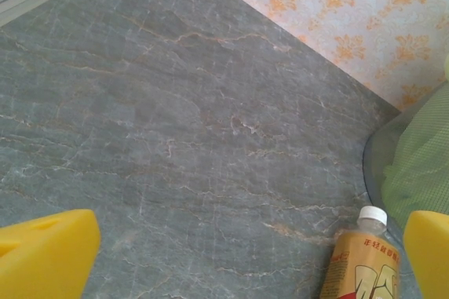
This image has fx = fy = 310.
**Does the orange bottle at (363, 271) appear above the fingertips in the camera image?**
no

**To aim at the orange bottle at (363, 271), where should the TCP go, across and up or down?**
right 4 in; down 8 in

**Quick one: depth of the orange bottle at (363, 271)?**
around 12 in

